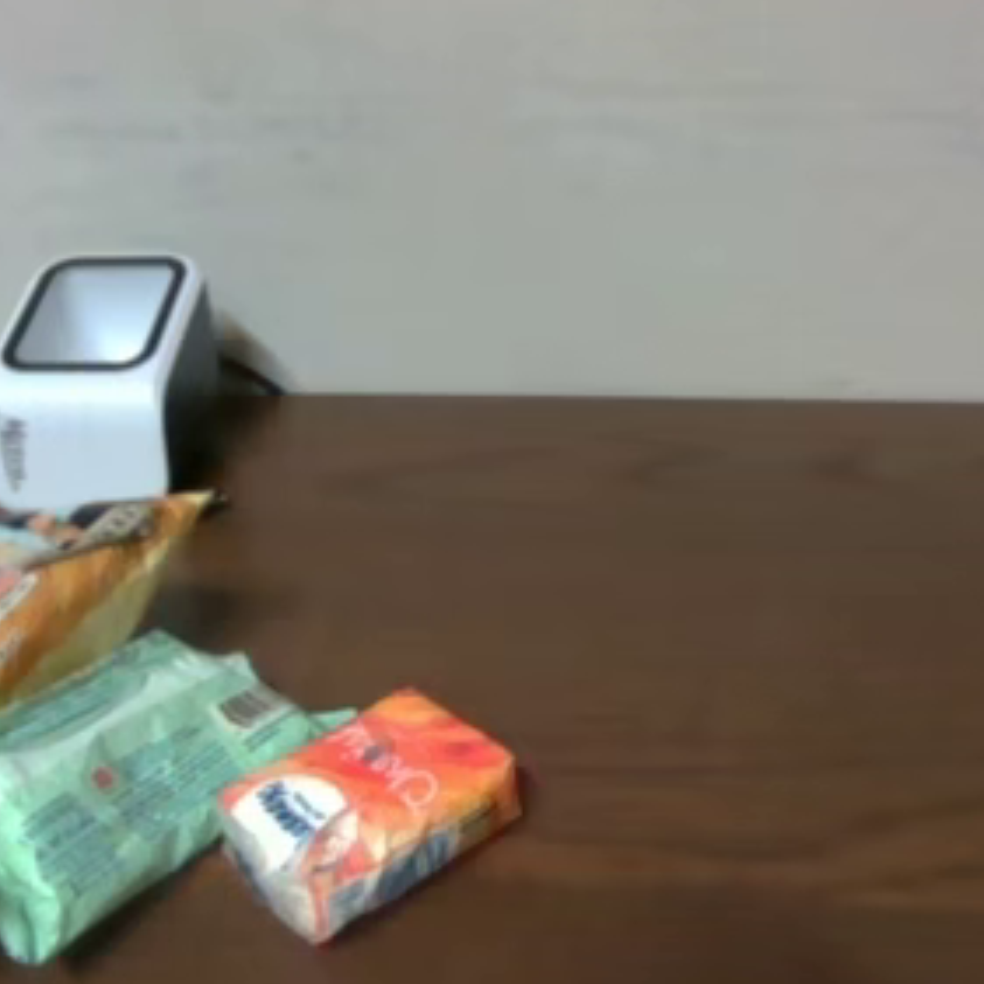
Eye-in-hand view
<question>Let me check the distance from the snack bag at (351, 817) to the green pack at (89, 772). I need it in inches.</question>
<answer>2.9in</answer>
<question>How long is the snack bag at (351, 817) from one end to the other in inches?</question>
<answer>2.9in</answer>
